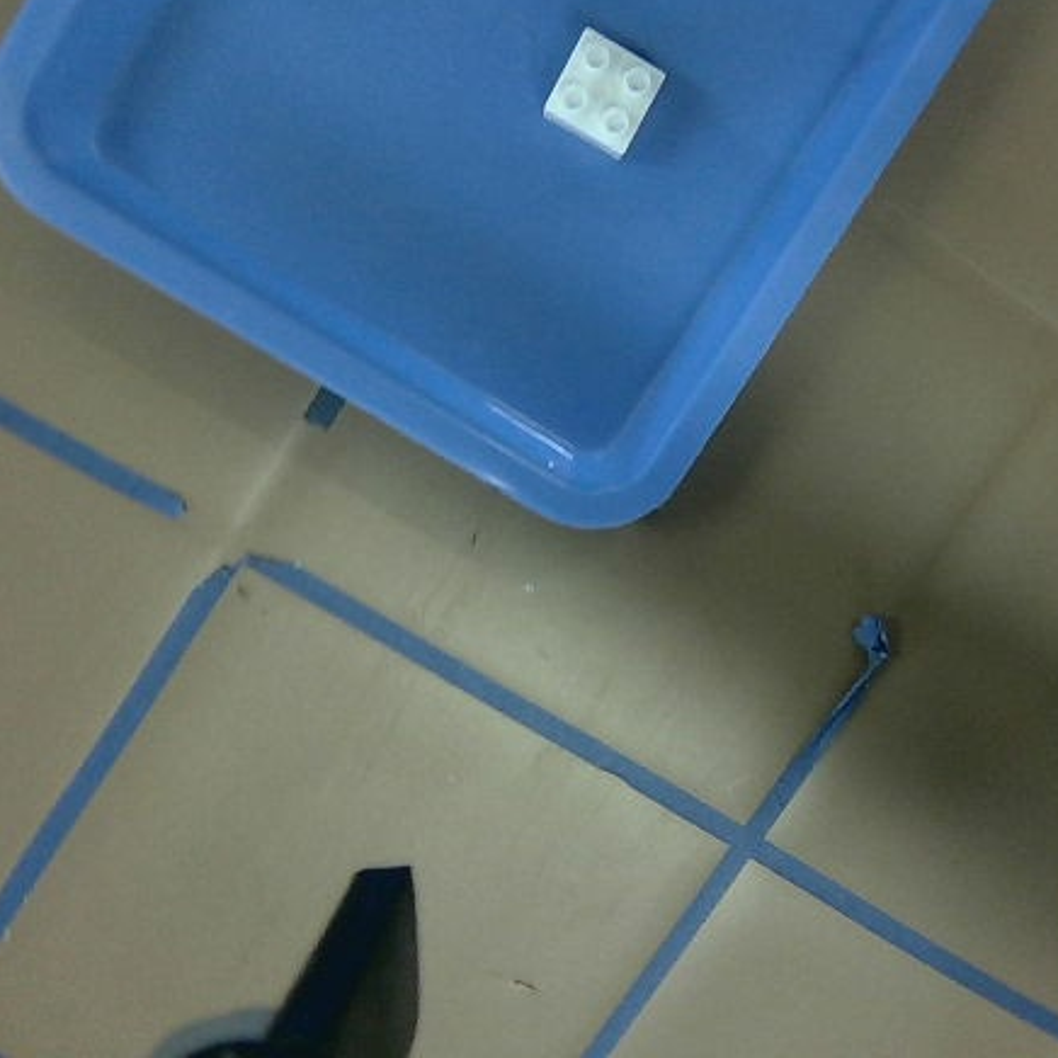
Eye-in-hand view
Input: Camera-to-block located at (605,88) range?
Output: 397 mm
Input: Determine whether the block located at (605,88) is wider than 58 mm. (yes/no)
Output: No
